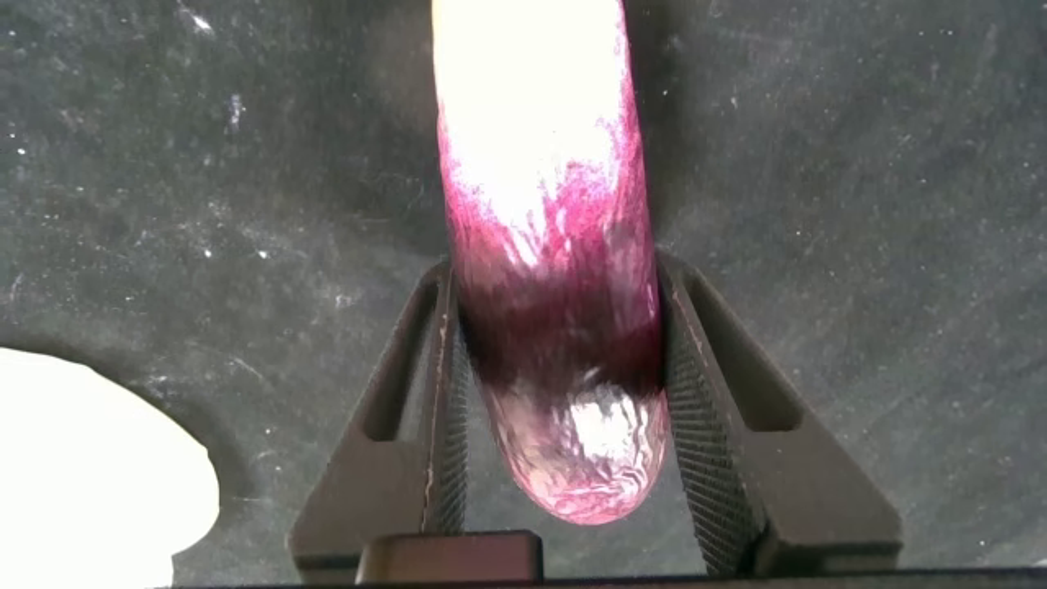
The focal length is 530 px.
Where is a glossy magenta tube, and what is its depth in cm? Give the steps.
Position in the image: (548, 246)
Edge pixels: (453, 270), (653, 246)
Apparent size = sqrt((653 - 453)**2 + (270 - 246)**2) = 201 px
Physical size ~ 3.7 cm
Distance = focal length * physical size / apparent size = 530 * 3.7 / 201 = 9.8 cm
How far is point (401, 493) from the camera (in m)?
0.068
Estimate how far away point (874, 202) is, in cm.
11.8
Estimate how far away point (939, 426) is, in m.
0.159
